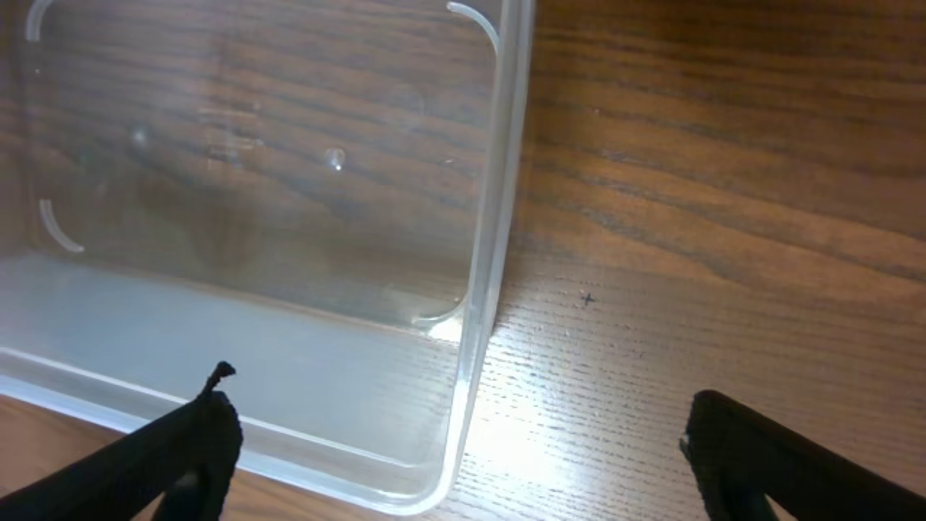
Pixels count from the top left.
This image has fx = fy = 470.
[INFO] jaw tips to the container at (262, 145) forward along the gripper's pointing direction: 16.7 cm.
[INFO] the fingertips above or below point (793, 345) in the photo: Below.
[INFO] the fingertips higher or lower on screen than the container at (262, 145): Lower.
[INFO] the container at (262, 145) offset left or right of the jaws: 10.0 cm left.
